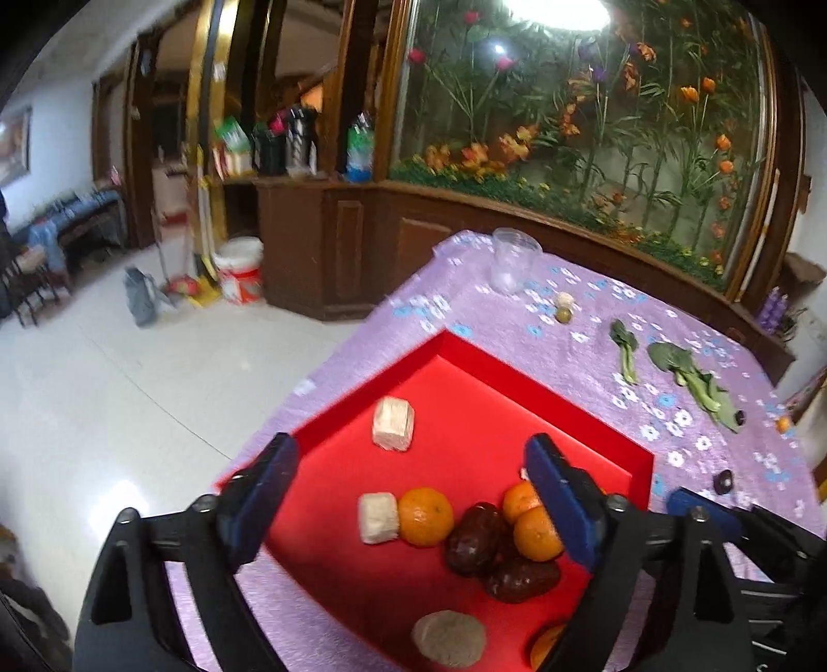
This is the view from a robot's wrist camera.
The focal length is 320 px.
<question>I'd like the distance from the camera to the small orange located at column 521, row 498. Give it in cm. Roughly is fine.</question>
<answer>That's 18 cm.</answer>
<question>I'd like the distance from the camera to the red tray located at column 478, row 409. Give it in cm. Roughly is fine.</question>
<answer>That's 27 cm.</answer>
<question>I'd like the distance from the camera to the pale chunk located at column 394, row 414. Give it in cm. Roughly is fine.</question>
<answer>That's 22 cm.</answer>
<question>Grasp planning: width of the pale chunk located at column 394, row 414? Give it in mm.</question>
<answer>28 mm or so.</answer>
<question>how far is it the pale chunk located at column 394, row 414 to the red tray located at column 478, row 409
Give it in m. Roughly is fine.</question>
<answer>I get 0.09 m.</answer>
